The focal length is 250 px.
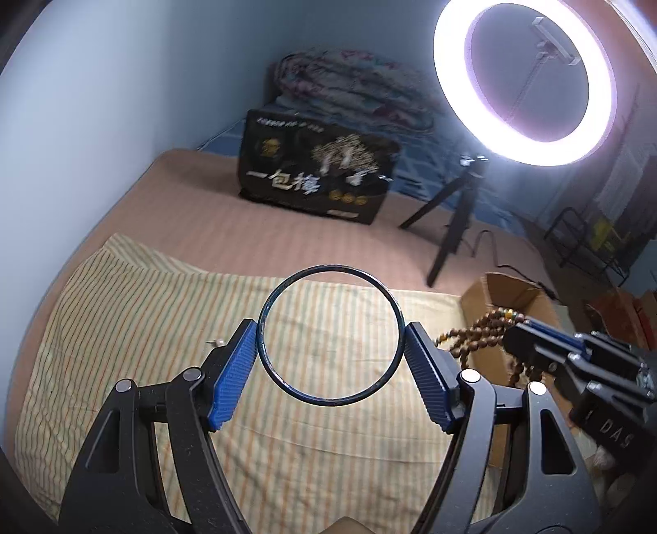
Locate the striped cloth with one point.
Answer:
(123,312)

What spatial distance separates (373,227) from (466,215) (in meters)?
0.161

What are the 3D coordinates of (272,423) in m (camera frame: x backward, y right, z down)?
(-0.188, -0.051, 0.146)

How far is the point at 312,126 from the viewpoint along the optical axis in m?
0.322

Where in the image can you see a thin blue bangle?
[328,334]

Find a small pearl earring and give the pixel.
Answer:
[217, 341]

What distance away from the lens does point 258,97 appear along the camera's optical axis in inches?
32.66

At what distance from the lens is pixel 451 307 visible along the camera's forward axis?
0.330 m

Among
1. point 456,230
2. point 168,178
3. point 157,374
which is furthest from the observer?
point 168,178

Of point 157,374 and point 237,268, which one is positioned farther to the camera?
point 237,268

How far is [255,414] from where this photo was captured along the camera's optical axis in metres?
0.190

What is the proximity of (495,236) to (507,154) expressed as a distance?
0.339 metres

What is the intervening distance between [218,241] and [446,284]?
1.138 feet

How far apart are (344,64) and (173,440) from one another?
107.9cm

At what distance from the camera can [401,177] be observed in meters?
0.639

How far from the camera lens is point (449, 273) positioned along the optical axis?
0.391m

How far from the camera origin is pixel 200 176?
0.409 m

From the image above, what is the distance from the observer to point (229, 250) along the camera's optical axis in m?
0.315

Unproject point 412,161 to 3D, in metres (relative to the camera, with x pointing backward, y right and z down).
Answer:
(-0.761, 0.274, -0.322)

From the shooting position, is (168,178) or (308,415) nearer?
(308,415)
